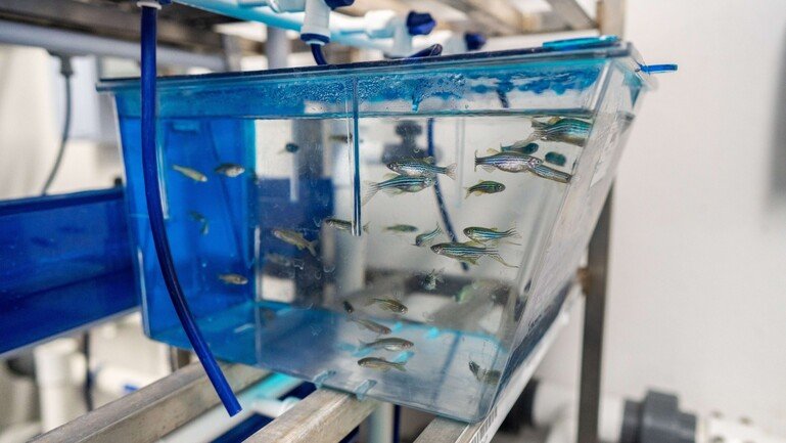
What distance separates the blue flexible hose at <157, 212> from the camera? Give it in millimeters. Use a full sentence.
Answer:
From the viewpoint of this photo, the blue flexible hose at <157, 212> is 290mm away.
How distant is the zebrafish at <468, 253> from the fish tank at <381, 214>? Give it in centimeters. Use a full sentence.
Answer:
From the fish tank at <381, 214> to the zebrafish at <468, 253> it is 4.5cm.
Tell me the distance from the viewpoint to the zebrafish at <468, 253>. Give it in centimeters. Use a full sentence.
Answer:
The camera sees the zebrafish at <468, 253> at a depth of 28.3cm.
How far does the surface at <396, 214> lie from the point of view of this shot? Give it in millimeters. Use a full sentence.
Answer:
The distance between the lens and the surface at <396, 214> is 299mm.
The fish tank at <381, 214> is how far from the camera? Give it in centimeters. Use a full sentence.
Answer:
Seen from the camera, the fish tank at <381, 214> lies at a depth of 30.1cm.
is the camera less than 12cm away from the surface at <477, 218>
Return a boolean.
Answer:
False
